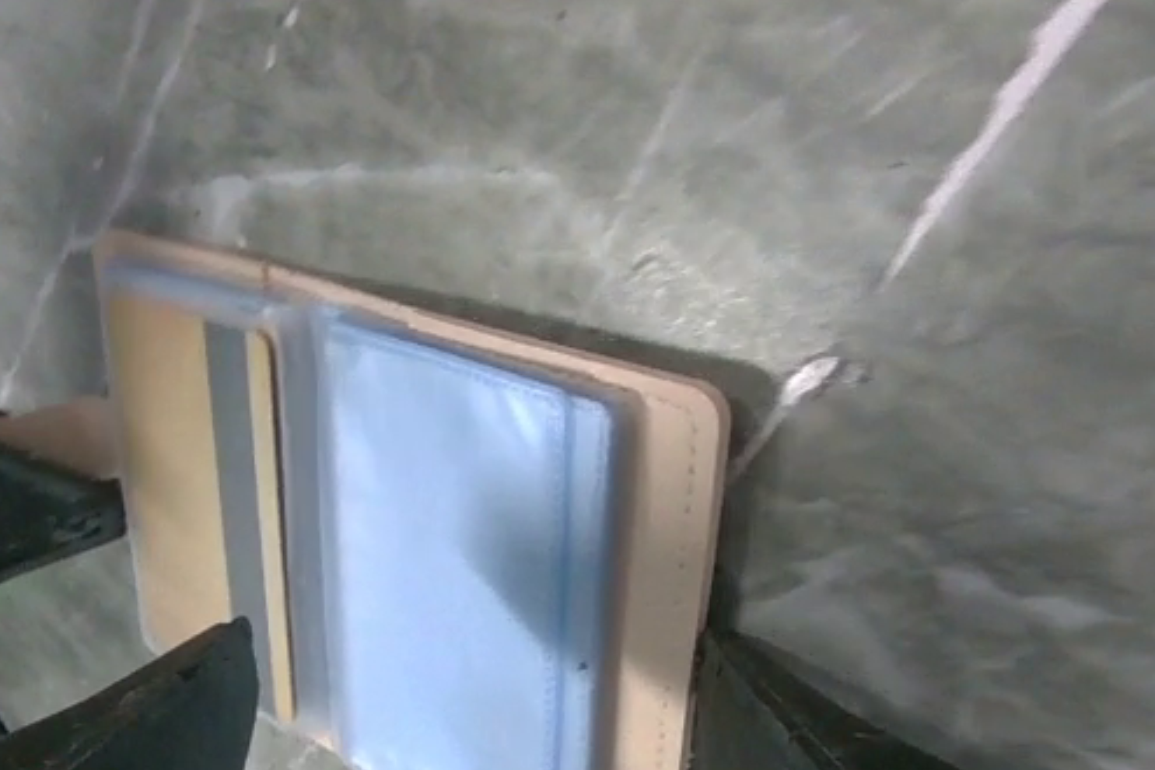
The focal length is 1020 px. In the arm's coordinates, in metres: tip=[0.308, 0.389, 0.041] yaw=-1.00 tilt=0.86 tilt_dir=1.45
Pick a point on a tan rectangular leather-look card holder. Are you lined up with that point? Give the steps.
Tan rectangular leather-look card holder: at (680, 421)
Spot straight below the gripper: (549, 608)
Error right in the image ≈ 0.020 m
Error up in the image ≈ 0.033 m
Image right, in the arm's axes = (cos(yaw), sin(yaw)) = (cos(-1.00), sin(-1.00)) = (0.540, -0.841)
Image up, in the arm's axes = (-sin(yaw), cos(yaw)) = (0.841, 0.540)
Move = error right × image right + error up × image up = 0.020 × (0.540, -0.841) + 0.033 × (0.841, 0.540) = (0.039, 0.001) m
New position = tip + move = (0.308, 0.389) + (0.039, 0.001) = (0.347, 0.390) m
Distance to move = √(0.039² + 0.001²) = 0.039 m
Lined up (within 0.02 m)? 0.039 ≥ 0.02, so no
